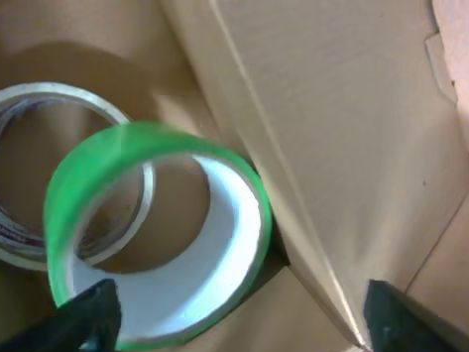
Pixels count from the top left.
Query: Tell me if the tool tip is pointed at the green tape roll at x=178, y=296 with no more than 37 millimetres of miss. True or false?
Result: false
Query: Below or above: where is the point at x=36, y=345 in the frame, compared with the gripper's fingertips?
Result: The point at x=36, y=345 appears below the gripper's fingertips in the frame.
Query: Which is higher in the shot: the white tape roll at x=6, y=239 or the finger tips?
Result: The white tape roll at x=6, y=239 is higher in the shot.
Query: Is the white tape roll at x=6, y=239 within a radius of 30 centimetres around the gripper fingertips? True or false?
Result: true
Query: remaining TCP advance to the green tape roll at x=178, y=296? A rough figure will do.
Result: Roughly 5 centimetres ahead of the tips.
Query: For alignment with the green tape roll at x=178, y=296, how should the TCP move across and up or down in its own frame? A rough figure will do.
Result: Move the gripper 3 centimetres left and 5 centimetres down.
